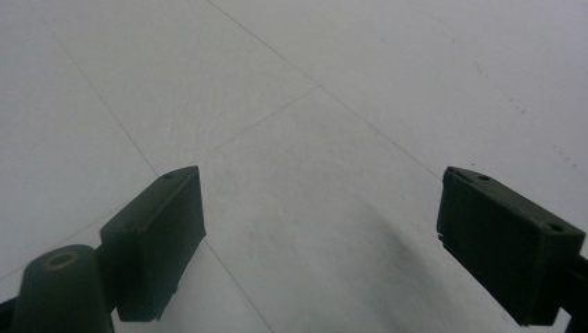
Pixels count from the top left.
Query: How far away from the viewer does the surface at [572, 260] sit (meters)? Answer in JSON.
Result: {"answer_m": 0.063}
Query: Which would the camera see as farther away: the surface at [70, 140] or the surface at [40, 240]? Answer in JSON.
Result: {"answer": "surface at [70, 140]"}
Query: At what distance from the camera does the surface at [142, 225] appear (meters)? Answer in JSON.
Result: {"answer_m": 0.064}
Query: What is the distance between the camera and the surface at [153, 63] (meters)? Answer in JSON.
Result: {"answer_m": 0.178}
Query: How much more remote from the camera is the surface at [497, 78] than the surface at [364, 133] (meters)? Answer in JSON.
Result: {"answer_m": 0.026}
